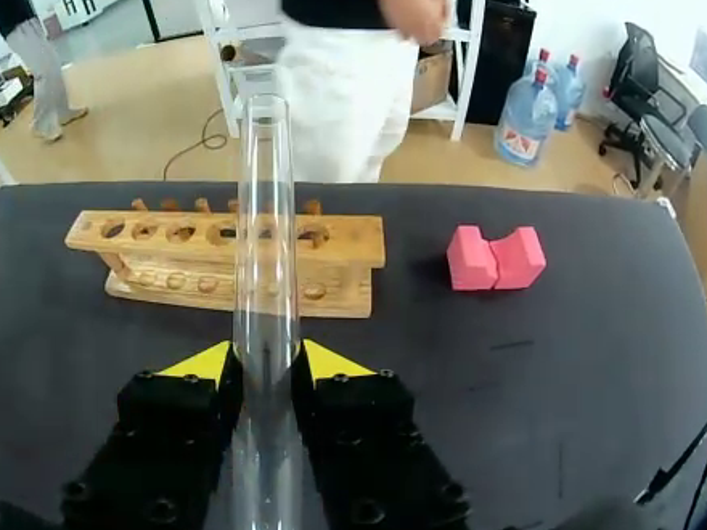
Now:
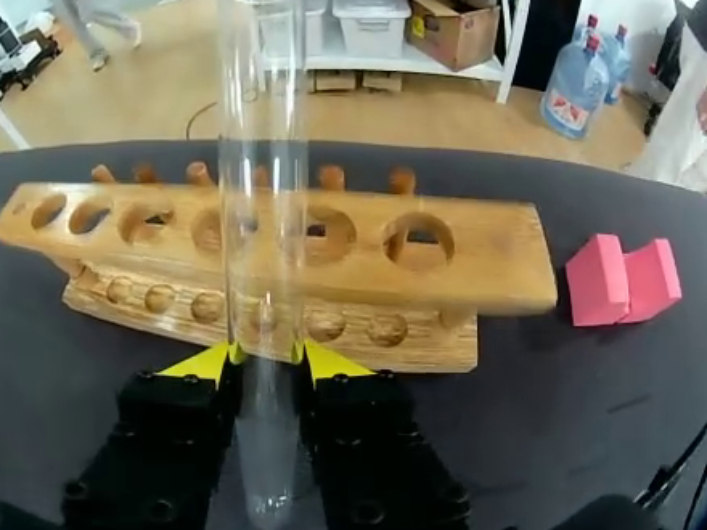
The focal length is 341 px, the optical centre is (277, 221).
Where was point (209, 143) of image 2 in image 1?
[202, 186]
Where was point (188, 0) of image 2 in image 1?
[165, 46]
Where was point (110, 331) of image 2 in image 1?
[138, 307]
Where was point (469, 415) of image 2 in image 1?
[373, 345]
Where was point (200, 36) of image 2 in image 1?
[175, 82]
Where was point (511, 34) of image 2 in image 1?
[463, 75]
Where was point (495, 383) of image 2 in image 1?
[389, 326]
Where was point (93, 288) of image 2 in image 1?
[129, 278]
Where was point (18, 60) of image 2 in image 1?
[1, 96]
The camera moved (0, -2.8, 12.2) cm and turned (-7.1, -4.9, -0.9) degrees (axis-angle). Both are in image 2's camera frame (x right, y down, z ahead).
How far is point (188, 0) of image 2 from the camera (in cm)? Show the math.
In image 1: (165, 46)
Lens distortion: too large to triangulate
Depth by eye ~ 264.8 cm
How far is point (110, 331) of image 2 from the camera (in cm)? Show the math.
In image 1: (138, 307)
Lens distortion: too large to triangulate
Depth by eye ~ 18.6 cm
